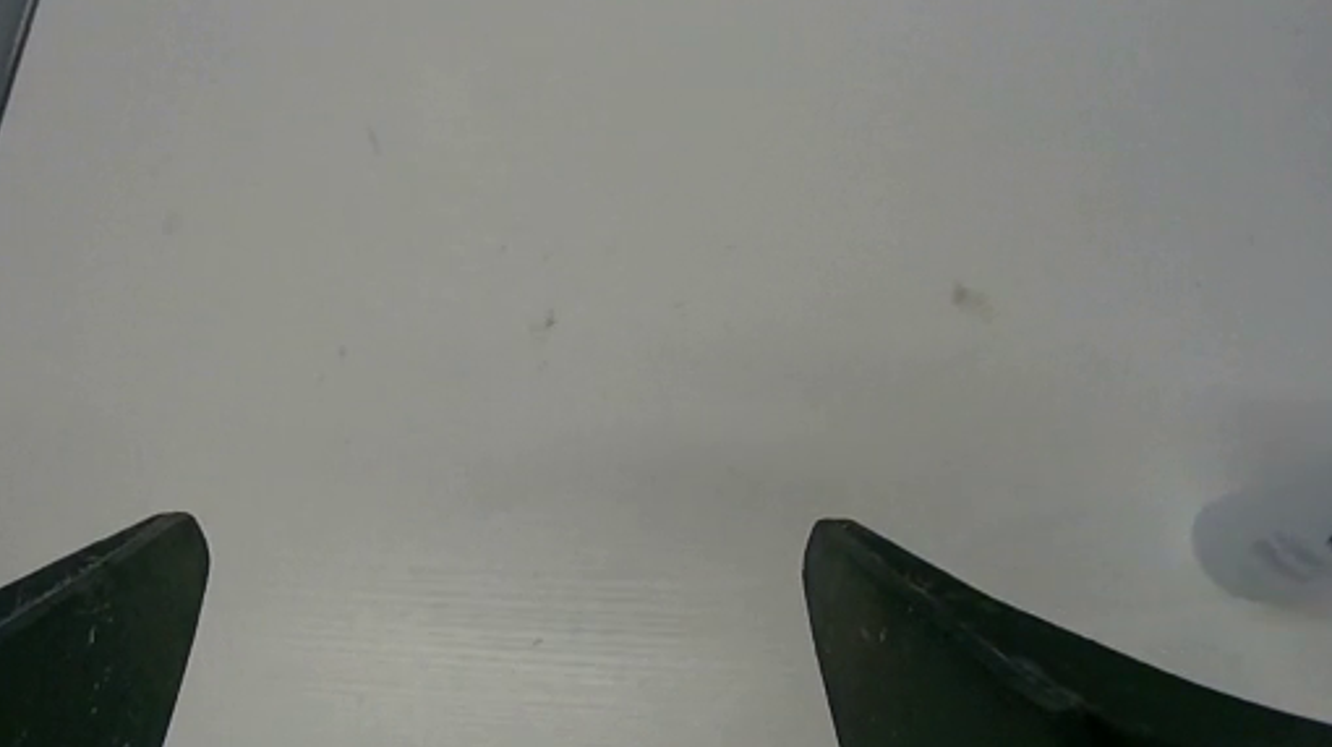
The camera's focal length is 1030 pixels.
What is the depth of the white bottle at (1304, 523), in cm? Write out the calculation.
True size ≈ 4.5 cm
Endpoints: (1286, 479), (1330, 582)
Size in pixels = √((1330 − 1286)² + (582 − 479)²) = 112 px
Depth = focal length × true size / size in pixels = 1030 × 4.5 / 112 = 41.4 cm
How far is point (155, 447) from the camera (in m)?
0.455
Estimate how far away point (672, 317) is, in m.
0.470
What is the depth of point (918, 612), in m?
0.109
